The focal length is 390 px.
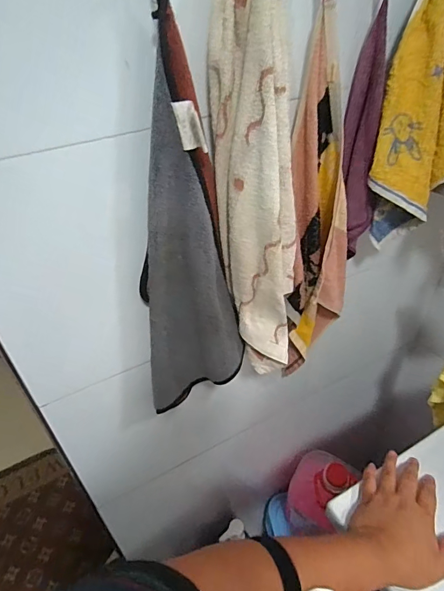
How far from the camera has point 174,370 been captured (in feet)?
1.656

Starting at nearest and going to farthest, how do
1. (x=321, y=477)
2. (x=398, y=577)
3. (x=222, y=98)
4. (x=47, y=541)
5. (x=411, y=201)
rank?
(x=222, y=98) → (x=398, y=577) → (x=411, y=201) → (x=321, y=477) → (x=47, y=541)

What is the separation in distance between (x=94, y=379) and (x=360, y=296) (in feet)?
1.648

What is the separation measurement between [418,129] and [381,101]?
0.056 m

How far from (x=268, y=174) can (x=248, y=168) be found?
0.022 meters

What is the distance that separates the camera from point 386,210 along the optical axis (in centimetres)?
52.8

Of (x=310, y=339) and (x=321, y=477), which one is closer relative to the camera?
(x=310, y=339)

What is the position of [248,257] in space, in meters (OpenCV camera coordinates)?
(0.029, -0.042, 0.421)

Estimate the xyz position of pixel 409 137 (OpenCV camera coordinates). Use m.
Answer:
(0.224, -0.189, 0.461)

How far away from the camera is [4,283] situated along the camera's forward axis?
395 mm

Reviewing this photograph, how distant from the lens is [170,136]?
1.134 ft

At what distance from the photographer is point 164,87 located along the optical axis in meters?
0.323

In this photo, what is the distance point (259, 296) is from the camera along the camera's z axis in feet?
1.469

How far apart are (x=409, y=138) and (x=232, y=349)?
1.090 ft

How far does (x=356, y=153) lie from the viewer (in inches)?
18.97

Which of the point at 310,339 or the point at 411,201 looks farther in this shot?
the point at 310,339

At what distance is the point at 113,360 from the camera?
51.7cm

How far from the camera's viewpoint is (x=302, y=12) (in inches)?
14.88

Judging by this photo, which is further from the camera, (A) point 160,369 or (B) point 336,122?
(A) point 160,369

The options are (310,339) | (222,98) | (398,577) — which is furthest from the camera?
(310,339)

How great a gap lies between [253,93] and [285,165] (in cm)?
7.0

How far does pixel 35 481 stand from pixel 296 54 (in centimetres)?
151.3

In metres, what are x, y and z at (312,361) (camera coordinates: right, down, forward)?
(0.189, 0.137, 0.809)
